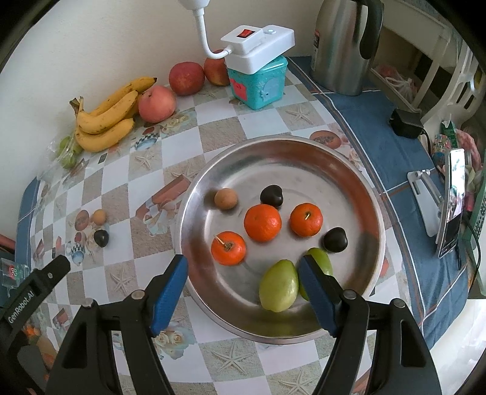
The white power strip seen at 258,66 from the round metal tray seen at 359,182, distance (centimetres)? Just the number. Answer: 19.8
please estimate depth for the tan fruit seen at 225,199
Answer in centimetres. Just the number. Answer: 21.5
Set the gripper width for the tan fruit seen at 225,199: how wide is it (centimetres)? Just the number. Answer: 2.8
